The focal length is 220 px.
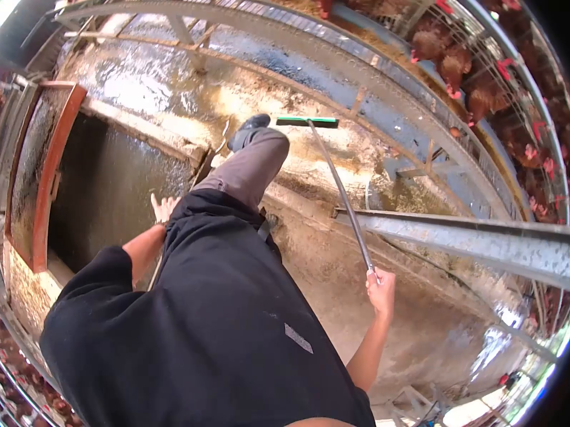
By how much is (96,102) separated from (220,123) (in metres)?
1.02

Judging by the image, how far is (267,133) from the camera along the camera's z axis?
65.4 cm

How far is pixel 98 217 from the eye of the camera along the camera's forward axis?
1343 mm

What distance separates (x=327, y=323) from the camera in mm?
1498

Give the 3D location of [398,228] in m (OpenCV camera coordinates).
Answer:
(0.340, 0.045, 0.589)

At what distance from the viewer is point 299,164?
1.40m

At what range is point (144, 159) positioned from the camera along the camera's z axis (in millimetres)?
1285

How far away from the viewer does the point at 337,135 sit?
1426 millimetres

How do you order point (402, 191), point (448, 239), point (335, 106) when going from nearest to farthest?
point (448, 239) < point (335, 106) < point (402, 191)

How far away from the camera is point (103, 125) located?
1220 mm

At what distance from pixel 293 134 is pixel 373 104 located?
2.193 ft

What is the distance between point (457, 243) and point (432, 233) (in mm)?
99

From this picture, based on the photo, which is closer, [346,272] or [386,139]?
[386,139]

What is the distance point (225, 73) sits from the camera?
1.30 m

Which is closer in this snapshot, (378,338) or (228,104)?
(378,338)

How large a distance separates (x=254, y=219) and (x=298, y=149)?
103.9 centimetres

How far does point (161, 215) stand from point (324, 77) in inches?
56.74

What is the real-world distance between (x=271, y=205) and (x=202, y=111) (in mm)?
802

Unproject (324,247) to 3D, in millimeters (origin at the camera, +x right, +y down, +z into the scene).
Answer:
(266, 226, 1449)

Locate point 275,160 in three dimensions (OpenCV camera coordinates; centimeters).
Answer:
(-2.6, -14.9, 60.5)

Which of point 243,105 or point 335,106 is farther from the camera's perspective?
point 243,105

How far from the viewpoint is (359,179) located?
1.46 meters

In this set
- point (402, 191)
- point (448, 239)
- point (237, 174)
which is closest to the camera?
point (448, 239)
